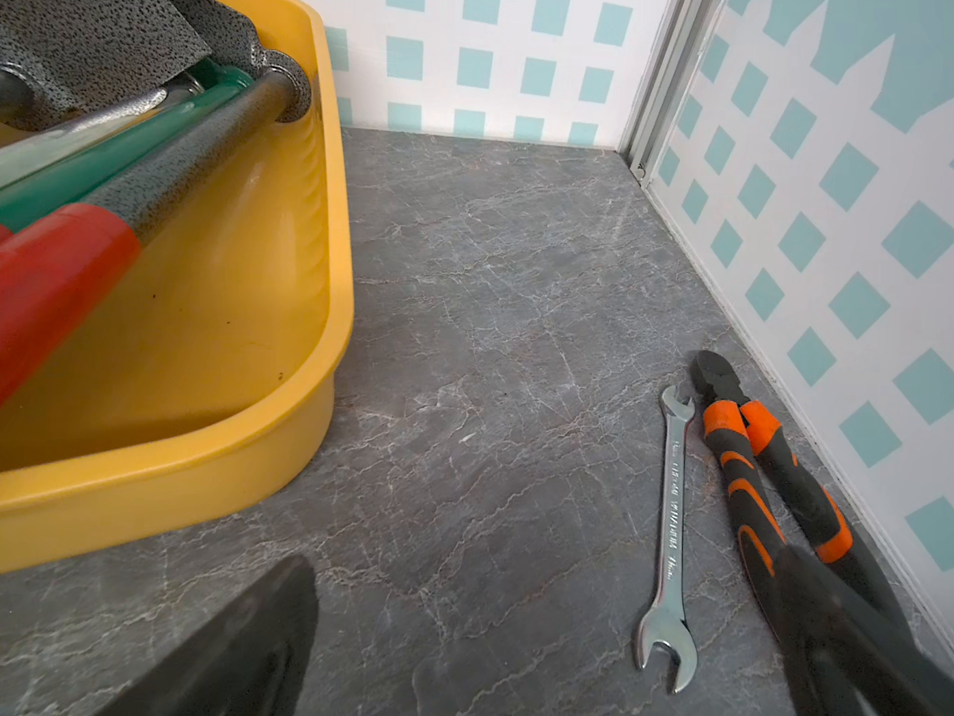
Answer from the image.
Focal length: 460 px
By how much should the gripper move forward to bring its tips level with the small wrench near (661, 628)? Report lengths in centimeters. 5.2
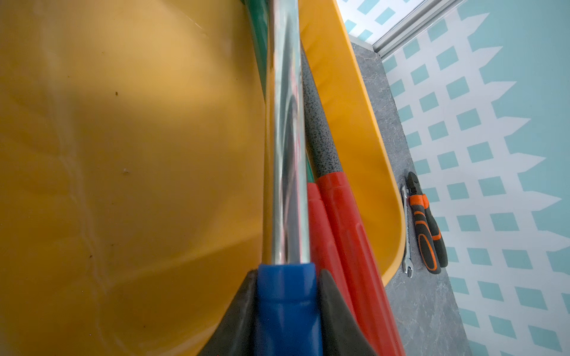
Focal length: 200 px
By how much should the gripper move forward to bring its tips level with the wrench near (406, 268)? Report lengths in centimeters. 14.4
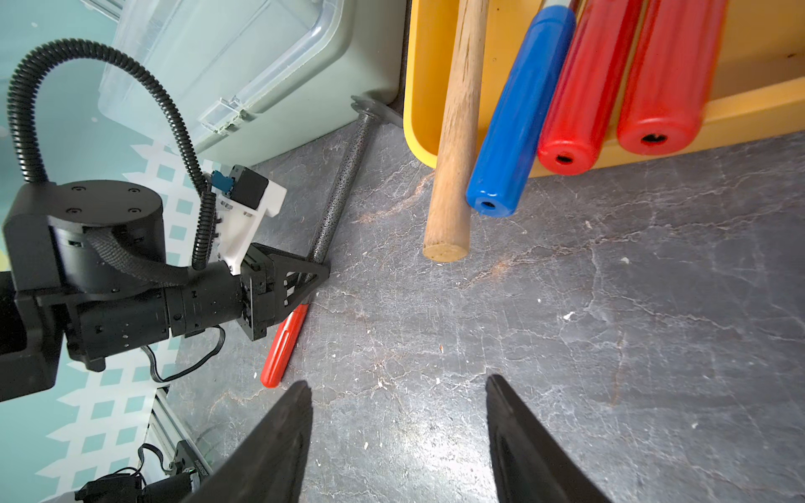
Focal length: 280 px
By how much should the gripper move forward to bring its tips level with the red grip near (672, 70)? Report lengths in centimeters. 6.0
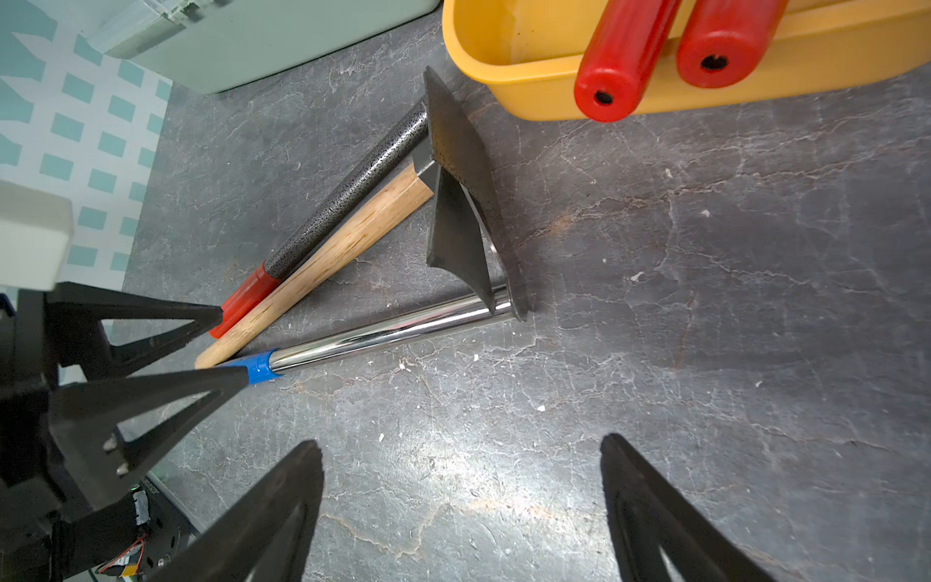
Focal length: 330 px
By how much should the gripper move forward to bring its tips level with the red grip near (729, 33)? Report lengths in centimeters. 6.5
